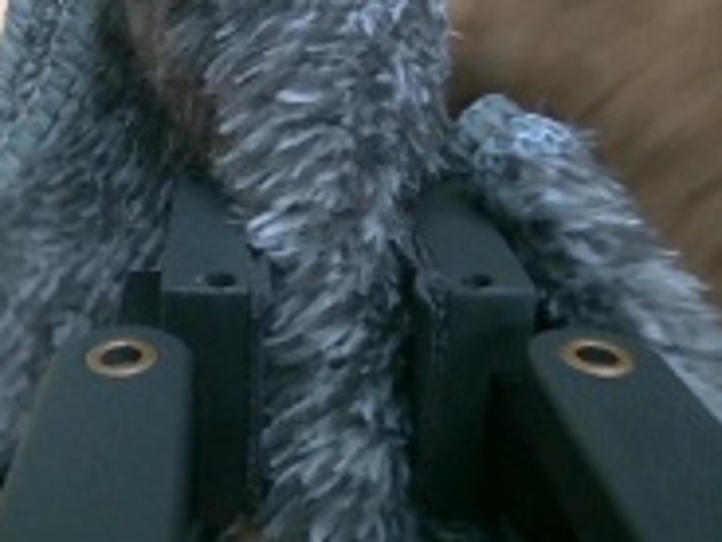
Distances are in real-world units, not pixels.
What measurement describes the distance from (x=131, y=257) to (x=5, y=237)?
19 mm

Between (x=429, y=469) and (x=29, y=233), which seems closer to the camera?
(x=429, y=469)

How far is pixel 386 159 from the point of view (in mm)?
96

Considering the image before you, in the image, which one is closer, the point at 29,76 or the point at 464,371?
the point at 464,371

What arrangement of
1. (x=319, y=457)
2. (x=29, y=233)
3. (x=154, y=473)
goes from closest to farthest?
(x=154, y=473), (x=319, y=457), (x=29, y=233)

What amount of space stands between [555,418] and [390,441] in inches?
0.81

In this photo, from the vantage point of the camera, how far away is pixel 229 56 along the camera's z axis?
99 mm

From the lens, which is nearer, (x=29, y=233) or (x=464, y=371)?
(x=464, y=371)

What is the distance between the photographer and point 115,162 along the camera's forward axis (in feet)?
0.39

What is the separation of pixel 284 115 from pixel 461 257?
25mm

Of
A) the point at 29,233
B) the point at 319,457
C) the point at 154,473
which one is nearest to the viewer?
the point at 154,473

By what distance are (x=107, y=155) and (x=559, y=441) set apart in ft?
0.25

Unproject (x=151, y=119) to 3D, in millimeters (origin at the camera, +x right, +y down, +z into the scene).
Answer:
(-30, -21, 118)

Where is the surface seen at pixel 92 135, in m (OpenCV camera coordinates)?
(-0.039, -0.020, 0.119)

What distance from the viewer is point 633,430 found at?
0.07 meters

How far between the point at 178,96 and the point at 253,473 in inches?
1.89

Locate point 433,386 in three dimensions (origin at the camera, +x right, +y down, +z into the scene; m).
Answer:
(0.007, 0.011, 0.086)

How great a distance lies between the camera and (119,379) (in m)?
0.07

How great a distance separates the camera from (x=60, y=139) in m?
0.12

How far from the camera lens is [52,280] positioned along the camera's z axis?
0.11 meters

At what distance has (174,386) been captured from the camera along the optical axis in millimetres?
72

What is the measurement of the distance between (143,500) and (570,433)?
3.4 cm

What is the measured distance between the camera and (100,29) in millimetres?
122
